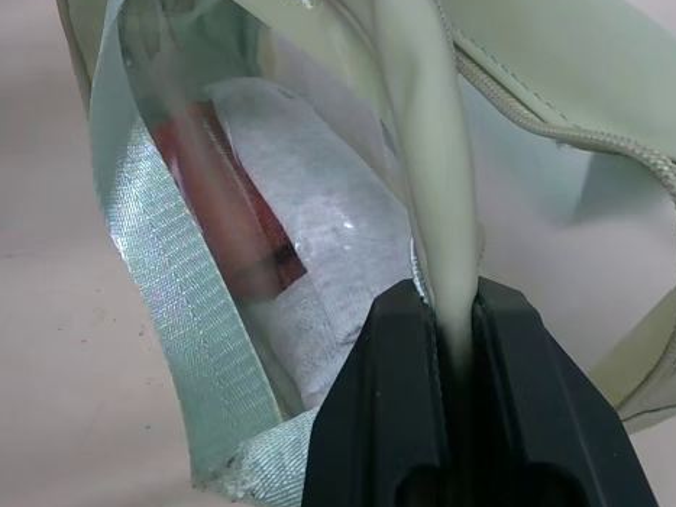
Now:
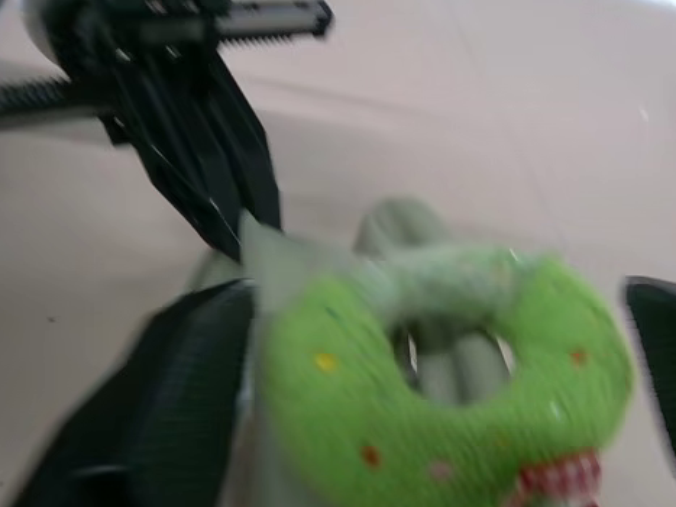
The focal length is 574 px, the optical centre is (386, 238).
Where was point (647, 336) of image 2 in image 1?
on the gripper
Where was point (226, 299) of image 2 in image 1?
on the gripper
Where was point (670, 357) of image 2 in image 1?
on the gripper
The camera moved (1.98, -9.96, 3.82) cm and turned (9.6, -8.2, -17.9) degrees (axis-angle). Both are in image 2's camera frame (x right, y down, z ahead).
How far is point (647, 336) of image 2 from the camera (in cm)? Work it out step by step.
Same point in image 1: it moves with the camera, so can't triangulate
Depth by eye ≈ 9.7 cm
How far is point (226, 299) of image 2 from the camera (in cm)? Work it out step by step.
Same point in image 1: it moves with the camera, so can't triangulate
Depth by eye ≈ 9.7 cm
